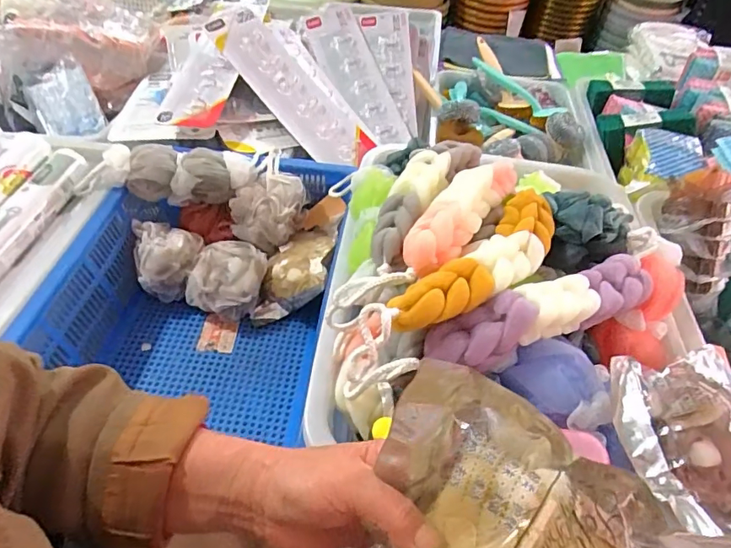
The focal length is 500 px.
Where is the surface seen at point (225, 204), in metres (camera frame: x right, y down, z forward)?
(-0.212, -0.106, 0.755)

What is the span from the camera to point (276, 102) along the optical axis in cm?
86.8

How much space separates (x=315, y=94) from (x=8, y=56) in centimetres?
60.8

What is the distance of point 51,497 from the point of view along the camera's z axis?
312 mm

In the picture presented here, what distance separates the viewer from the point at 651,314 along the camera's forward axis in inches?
22.07

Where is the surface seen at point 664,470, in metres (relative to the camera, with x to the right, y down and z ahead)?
(0.253, 0.166, 0.417)

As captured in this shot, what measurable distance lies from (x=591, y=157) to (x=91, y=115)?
3.088ft

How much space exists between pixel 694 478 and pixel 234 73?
0.854 meters

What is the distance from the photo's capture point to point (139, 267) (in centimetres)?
69.7

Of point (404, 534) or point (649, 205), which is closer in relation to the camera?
point (404, 534)

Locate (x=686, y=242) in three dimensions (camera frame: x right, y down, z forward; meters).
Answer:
(0.458, -0.045, 0.698)

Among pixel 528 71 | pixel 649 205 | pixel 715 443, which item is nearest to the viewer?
pixel 715 443

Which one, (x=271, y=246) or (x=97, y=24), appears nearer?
(x=271, y=246)

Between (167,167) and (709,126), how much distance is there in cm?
94.2

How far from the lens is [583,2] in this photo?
2068 mm

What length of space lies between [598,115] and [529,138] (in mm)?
208

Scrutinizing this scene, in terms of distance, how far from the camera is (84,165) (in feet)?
2.424

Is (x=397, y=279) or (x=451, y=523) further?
(x=397, y=279)

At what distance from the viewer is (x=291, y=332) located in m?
0.717

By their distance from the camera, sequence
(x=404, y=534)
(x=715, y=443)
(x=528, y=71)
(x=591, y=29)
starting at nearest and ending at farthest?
1. (x=404, y=534)
2. (x=715, y=443)
3. (x=528, y=71)
4. (x=591, y=29)

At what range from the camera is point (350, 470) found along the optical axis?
0.926 ft

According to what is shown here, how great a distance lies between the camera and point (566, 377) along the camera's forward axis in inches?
18.45

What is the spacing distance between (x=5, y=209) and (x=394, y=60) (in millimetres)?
732
